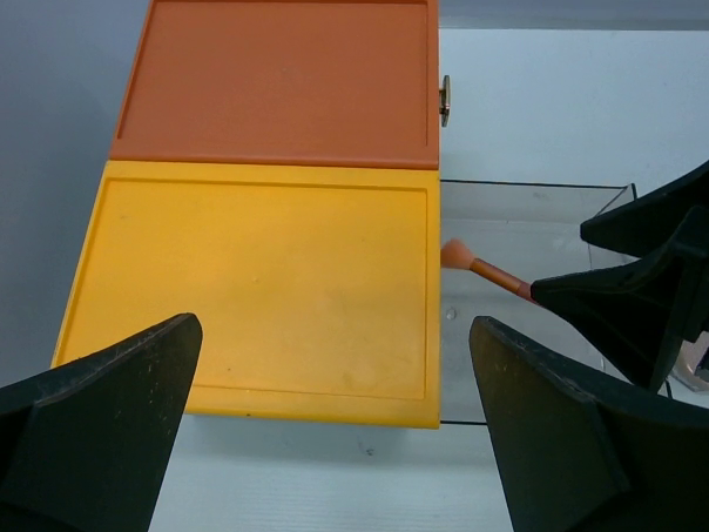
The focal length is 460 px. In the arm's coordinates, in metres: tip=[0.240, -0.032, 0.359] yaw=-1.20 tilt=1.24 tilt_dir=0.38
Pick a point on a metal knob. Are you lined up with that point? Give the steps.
Metal knob: pixel (446, 95)
Going straight down, the gripper lands at: (350, 374)
Gap right in the picture ≈ 0.072 m
Gap up in the picture ≈ 0.209 m
Picture right, in the arm's axes = (cos(yaw), sin(yaw)) = (cos(-1.20), sin(-1.20)) = (0.362, -0.932)
Picture up, in the arm's axes = (-sin(yaw), cos(yaw)) = (0.932, 0.362)
Move = gap right · picture right + gap up · picture up = 0.072 · (0.362, -0.932) + 0.209 · (0.932, 0.362) = (0.221, 0.009) m
Target = tip + move = (0.240, -0.032) + (0.221, 0.009) = (0.461, -0.023) m
Distance to move = √(0.221² + 0.009²) = 0.221 m
Lined up (within 0.02 m)? 0.221 ≥ 0.02, so no
